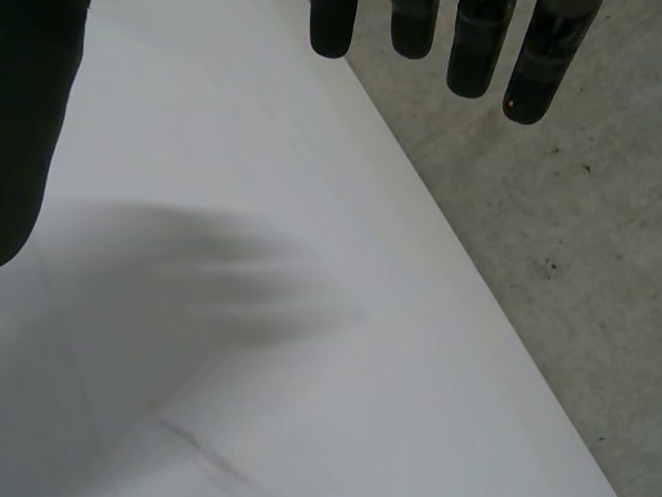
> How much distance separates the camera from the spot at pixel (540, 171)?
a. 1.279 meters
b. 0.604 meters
b.
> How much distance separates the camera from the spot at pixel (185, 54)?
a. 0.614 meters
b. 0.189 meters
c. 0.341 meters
c.
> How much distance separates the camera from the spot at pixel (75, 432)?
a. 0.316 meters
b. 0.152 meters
b.
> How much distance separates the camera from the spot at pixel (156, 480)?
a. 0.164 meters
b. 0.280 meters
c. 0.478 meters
a.
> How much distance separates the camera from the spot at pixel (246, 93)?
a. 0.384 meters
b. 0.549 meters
a.
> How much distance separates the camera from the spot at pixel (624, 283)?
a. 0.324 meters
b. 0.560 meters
b.
